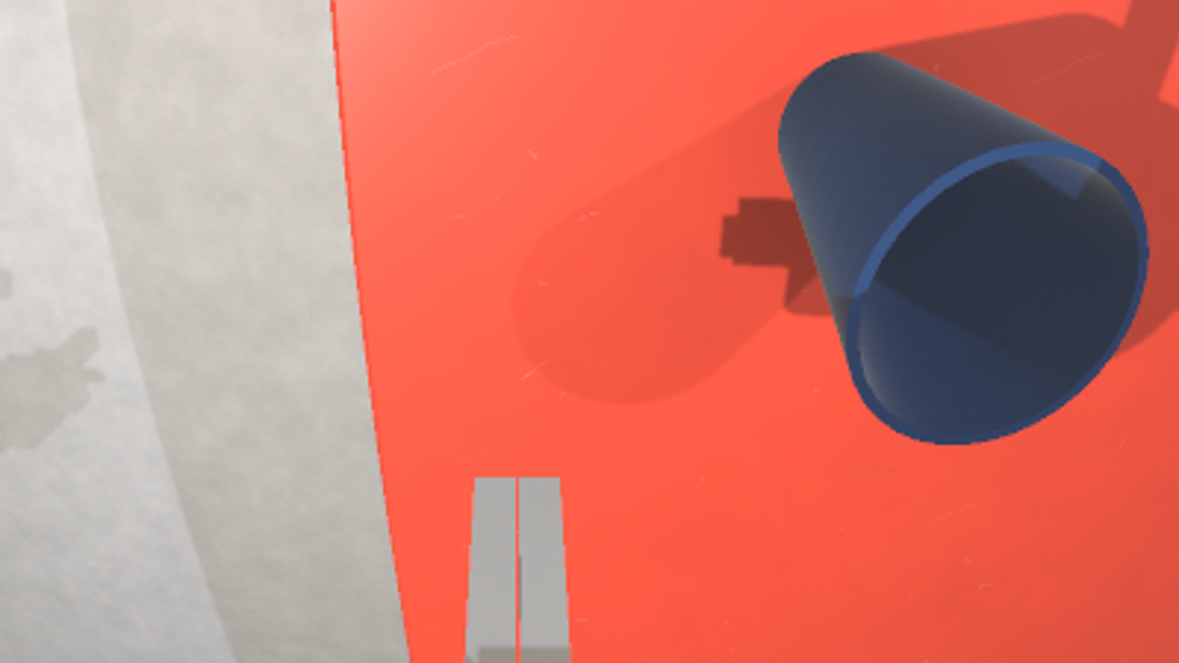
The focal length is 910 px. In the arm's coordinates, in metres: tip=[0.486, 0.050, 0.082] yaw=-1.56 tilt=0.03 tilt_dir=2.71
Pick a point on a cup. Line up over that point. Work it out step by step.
Cup: at (971, 263)
Going straight down, the gripper lands at: (522, 214)
Error right in the picture ≈ 0.127 m
Error up in the picture ≈ 0.010 m (measured parallel to the ground, though from here the point appears below the landing spot)
Picture right, in the arm's axes = (cos(yaw), sin(yaw)) = (cos(-1.56), sin(-1.56)) = (0.011, -1.000)
Picture up, in the arm's axes = (-sin(yaw), cos(yaw)) = (1.000, 0.011)
Move = error right × picture right + error up × picture up = 0.127 × (0.011, -1.000) + 0.010 × (1.000, 0.011) = (0.011, -0.127) m
Goal = tip + move = (0.486, 0.050) + (0.011, -0.127) = (0.497, -0.077) m
Distance to move = √(0.011² + (-0.127)²) = 0.127 m
Lined up to begin with (within 0.02 m)? 0.127 ≥ 0.02, so no
